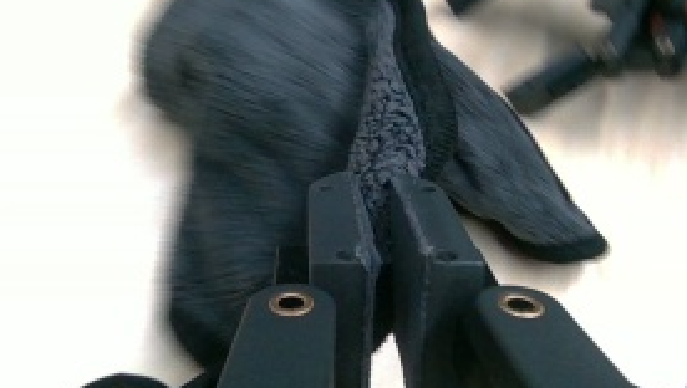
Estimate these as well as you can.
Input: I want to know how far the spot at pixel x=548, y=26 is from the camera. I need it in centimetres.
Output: 34.1 centimetres, roughly.
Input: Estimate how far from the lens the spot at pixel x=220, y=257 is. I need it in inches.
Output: I'd estimate 6.5 inches.
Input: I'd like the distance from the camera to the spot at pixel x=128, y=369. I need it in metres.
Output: Looks like 0.172 metres.
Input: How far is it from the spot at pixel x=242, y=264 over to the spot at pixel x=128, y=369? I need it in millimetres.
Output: Somewhere around 53 millimetres.
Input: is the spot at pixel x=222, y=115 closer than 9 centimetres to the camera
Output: No.
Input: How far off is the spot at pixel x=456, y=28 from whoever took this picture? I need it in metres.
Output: Approximately 0.325 metres.
